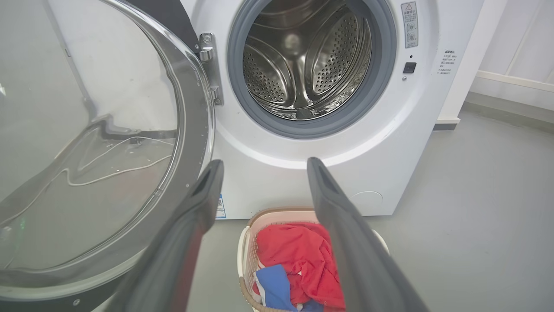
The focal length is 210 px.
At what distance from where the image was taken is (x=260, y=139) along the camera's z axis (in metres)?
0.524

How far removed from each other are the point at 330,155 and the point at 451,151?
33.63 inches

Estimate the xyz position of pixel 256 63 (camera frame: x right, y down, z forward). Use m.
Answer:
(-0.068, -0.311, 0.767)

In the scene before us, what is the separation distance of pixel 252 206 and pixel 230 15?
483 mm

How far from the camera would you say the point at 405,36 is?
40.0cm

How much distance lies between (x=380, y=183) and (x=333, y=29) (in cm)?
51.3

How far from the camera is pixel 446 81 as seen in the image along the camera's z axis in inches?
16.88

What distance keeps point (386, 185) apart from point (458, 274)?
0.296 meters

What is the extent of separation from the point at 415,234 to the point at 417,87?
0.462 meters

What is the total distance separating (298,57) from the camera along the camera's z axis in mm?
771

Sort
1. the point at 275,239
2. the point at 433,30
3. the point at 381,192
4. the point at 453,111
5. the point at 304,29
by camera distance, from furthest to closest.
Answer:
the point at 453,111, the point at 304,29, the point at 381,192, the point at 275,239, the point at 433,30

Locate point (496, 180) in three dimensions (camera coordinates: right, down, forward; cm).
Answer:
(90.9, 12.7, 82.8)

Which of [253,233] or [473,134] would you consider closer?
[253,233]

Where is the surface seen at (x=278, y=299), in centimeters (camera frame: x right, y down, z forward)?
(0.7, 29.3, 41.0)

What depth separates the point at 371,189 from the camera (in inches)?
23.82

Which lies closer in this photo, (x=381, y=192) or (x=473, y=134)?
(x=381, y=192)

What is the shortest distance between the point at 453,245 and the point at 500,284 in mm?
133

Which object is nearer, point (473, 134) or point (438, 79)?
point (438, 79)

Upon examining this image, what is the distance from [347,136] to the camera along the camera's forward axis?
1.714ft

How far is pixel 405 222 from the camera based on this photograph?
684mm

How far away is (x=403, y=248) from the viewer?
0.610m

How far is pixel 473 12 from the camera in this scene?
0.358 metres

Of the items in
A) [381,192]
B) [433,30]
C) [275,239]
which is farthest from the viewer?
[381,192]
